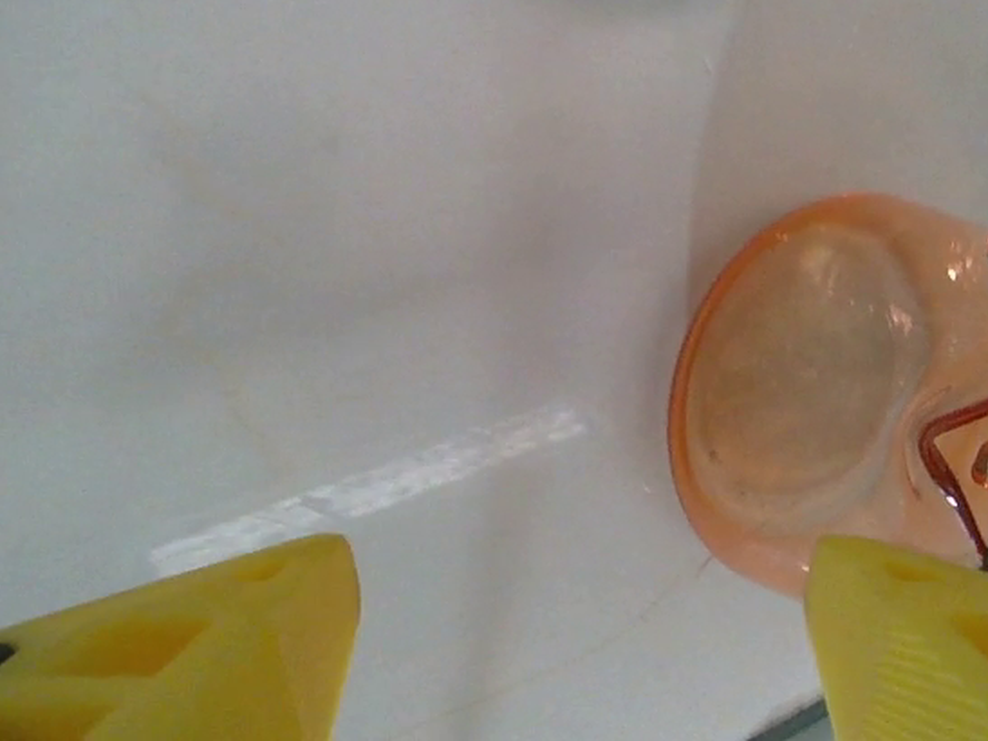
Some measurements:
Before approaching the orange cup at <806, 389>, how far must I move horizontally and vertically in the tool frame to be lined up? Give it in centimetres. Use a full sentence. The alignment correction needed for the orange cup at <806, 389> in the end effector's frame is 6.2 cm right and 3.3 cm down.
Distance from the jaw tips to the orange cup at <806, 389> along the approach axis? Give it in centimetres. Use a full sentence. The approach depth from the fingertips to the orange cup at <806, 389> is about 9.7 cm.
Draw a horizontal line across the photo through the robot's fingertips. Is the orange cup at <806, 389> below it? No.
